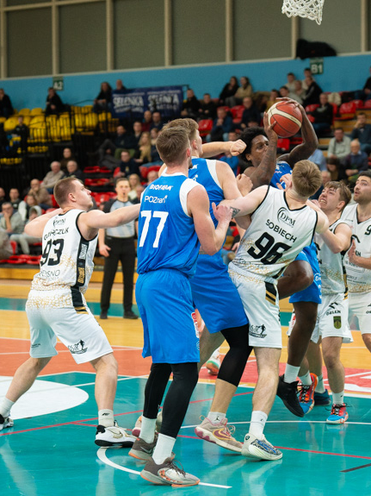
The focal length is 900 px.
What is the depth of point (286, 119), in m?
6.70
